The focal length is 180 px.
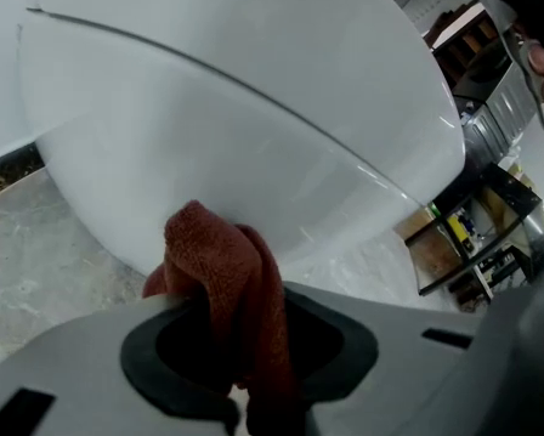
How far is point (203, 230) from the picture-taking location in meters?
0.09

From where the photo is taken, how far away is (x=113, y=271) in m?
0.29

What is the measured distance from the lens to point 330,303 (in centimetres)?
8.3

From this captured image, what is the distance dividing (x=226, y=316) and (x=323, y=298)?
0.05 meters

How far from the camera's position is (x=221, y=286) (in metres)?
0.08

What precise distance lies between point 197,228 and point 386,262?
3.602 ft

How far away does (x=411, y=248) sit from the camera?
127.7 centimetres

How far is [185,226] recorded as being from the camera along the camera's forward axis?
0.09 m

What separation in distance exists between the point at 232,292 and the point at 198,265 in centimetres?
2.1

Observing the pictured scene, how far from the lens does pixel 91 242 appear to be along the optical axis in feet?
0.93

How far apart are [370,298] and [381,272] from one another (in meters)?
0.22

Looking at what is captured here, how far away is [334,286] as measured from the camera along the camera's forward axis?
2.000 feet

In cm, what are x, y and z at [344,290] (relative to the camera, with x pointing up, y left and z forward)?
(-25.7, -25.5, 62.2)

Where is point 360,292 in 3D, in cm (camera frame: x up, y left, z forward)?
(-28.6, -33.9, 66.9)

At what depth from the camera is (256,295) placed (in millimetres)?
89

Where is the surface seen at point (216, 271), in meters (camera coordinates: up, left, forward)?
(-0.026, 0.026, 0.084)
